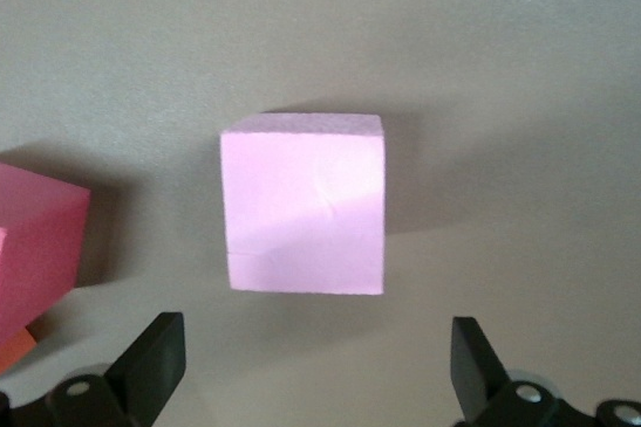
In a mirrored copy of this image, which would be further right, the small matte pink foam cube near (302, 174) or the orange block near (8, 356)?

The orange block.

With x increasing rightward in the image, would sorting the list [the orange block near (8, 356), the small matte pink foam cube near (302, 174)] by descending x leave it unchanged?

No.

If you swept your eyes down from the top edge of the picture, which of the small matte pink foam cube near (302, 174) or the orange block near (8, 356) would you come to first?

The small matte pink foam cube.

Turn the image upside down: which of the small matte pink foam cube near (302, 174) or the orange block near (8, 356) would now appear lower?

The small matte pink foam cube.

